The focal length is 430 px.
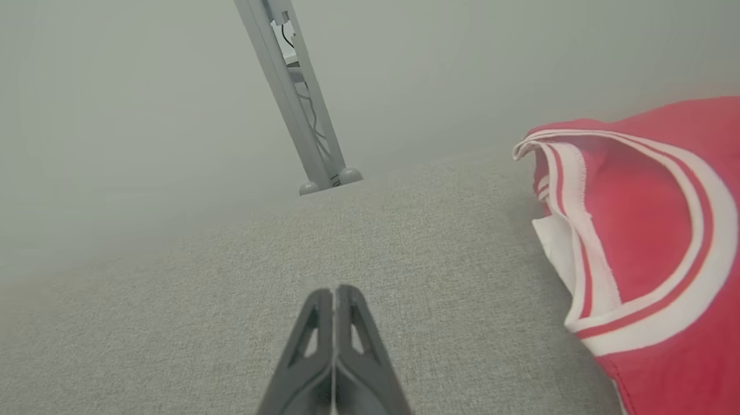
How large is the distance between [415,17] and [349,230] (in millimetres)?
450

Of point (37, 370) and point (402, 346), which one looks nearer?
point (402, 346)

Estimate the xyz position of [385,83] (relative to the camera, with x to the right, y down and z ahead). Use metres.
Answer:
(0.022, -0.197, 0.723)

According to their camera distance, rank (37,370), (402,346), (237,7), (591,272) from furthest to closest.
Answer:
(237,7), (37,370), (402,346), (591,272)

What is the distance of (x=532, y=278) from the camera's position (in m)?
0.254

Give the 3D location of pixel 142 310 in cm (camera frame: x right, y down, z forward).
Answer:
(-18.7, 8.3, 32.7)

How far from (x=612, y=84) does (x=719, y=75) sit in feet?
0.544

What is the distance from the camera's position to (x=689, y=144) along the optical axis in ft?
0.758

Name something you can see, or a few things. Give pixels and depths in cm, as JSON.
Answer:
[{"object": "jersey", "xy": [722, 289], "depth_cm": 17.7}]

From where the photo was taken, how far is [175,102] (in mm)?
709

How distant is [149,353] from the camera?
0.908 ft

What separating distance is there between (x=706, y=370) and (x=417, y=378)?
116 mm

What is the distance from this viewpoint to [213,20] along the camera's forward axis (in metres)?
0.659

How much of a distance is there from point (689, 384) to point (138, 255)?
458mm

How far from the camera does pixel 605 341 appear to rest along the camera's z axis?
167 mm

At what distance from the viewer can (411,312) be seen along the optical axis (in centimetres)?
25.1

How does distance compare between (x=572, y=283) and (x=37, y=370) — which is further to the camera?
(x=37, y=370)

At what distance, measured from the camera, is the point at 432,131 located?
2.516 feet
